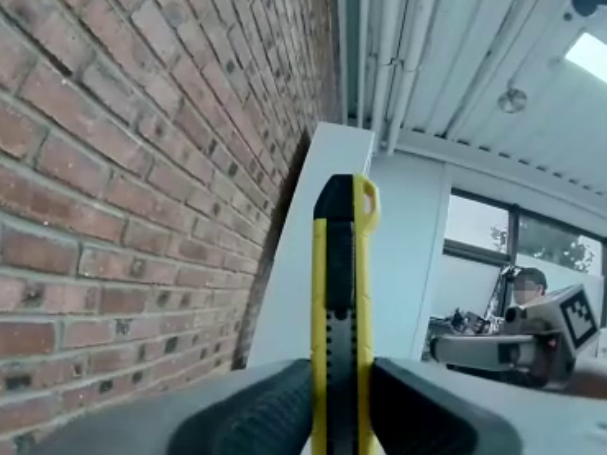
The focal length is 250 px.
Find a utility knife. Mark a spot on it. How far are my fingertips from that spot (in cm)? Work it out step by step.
Where the fingertips would meet: at (358, 357), depth ~ 11.0 cm
Utility knife: at (345, 339), depth ~ 10.4 cm
Forward = object depth - fingertip depth = 10.4 - 11.0 = -0.6 cm
Right of the fingertips ~ -0.6 cm
Down from the fingertips ~ -1.1 cm
Straight-line distance = sqrt(forward**2 + right**2 + down**2) = sqrt((-0.6)**2 + (-0.6)**2 + (-1.1)**2) = 1.4 cm
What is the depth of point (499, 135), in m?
2.016
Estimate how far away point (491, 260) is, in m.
2.407
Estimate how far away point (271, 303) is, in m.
0.899
